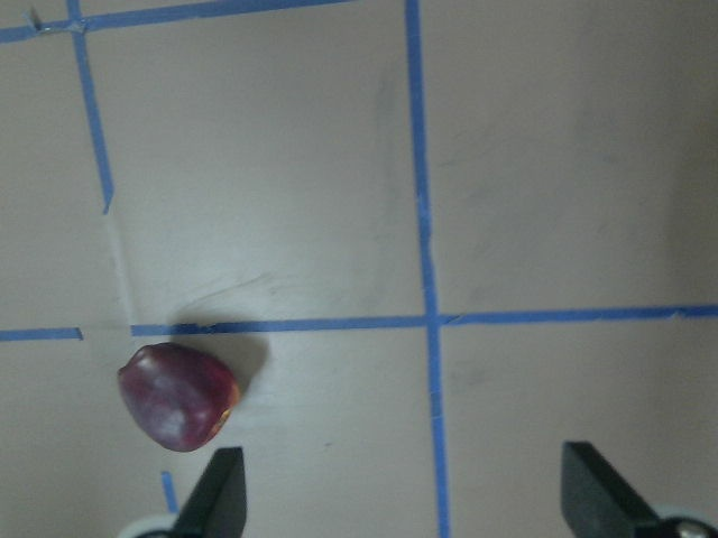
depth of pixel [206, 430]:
15.5 in
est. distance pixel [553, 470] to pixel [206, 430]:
10.9 in
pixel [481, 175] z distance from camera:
14.5 in
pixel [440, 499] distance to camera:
17.5 in
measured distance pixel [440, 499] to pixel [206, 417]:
8.2 in
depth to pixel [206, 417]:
15.4 in
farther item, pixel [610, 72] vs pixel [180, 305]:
pixel [180, 305]
